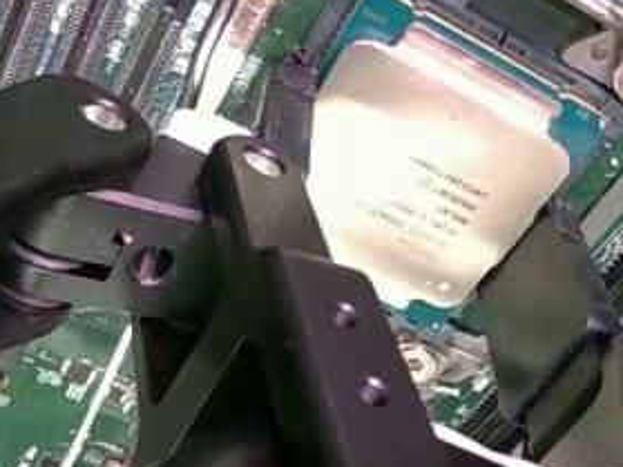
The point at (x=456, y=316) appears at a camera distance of 7 in.
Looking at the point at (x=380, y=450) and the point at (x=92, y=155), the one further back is the point at (x=92, y=155).
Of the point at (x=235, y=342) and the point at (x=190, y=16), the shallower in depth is the point at (x=235, y=342).
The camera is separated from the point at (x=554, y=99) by 6 in.
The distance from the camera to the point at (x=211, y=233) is 4 in.
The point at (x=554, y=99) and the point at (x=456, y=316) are 2 in apart.
